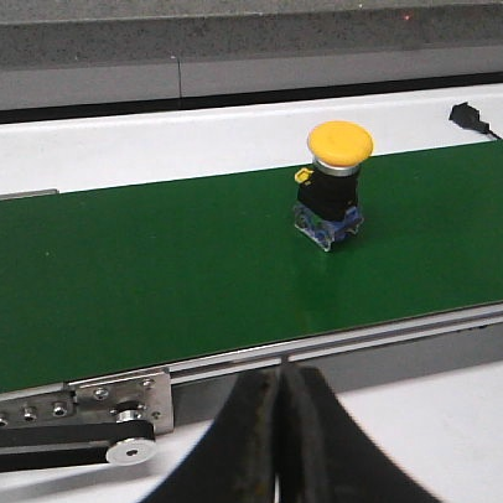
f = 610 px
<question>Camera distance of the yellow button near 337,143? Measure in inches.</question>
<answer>Estimated at 13.1in.</answer>
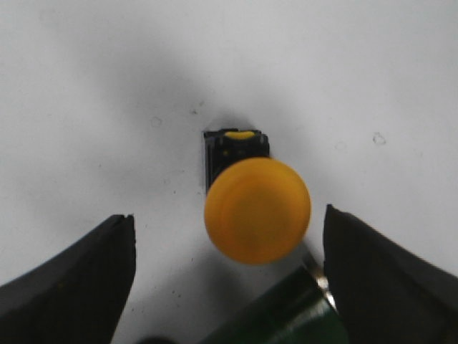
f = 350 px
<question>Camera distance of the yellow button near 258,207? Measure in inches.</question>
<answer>Estimated at 4.8in.</answer>
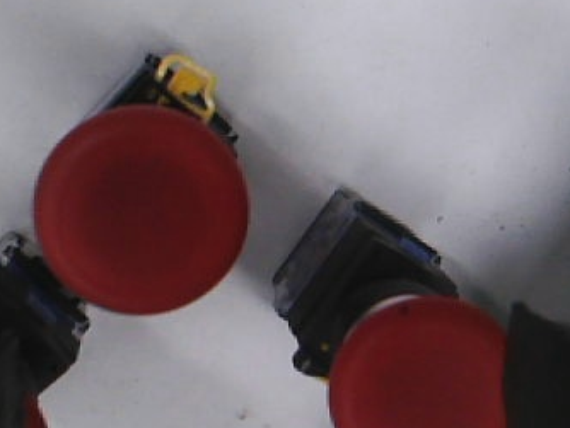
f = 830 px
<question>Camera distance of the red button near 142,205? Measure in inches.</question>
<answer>Estimated at 5.8in.</answer>
